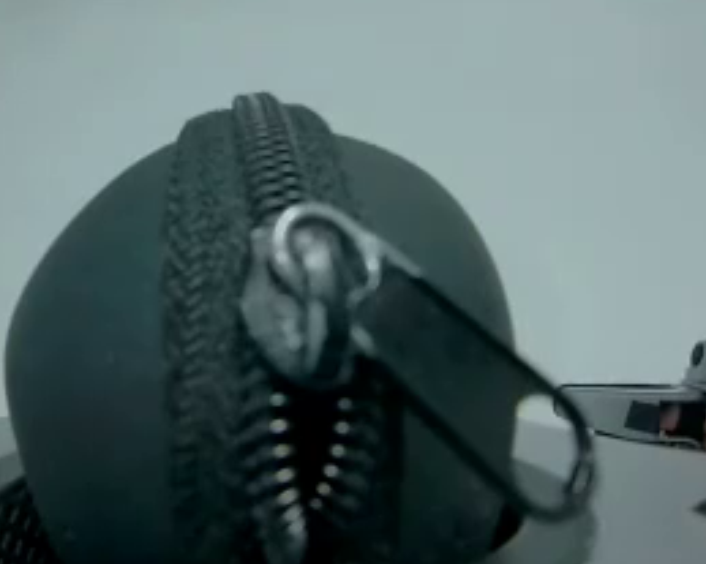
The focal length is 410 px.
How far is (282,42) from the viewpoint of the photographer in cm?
87.8

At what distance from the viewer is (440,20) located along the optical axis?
2.898 ft

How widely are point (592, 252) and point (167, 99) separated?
0.985 meters

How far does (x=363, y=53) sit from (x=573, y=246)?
60.9cm

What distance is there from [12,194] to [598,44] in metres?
1.531

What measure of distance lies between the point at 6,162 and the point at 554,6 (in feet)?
4.986

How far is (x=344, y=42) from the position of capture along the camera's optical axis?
2.869 ft

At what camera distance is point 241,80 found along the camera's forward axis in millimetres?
858

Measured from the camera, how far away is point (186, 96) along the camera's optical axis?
33.51 inches

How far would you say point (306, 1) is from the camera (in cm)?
90.3

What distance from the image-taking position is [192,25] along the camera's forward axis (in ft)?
2.928

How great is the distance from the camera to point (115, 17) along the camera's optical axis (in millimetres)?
912

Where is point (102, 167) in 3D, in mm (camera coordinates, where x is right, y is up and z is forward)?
(-584, 257, 819)

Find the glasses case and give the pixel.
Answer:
[124,404]

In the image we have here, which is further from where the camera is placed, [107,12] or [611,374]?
[107,12]

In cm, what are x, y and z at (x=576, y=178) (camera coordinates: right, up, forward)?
(46.1, 19.2, 80.9)

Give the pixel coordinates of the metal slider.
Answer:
[301,279]

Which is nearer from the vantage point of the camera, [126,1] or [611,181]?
[611,181]
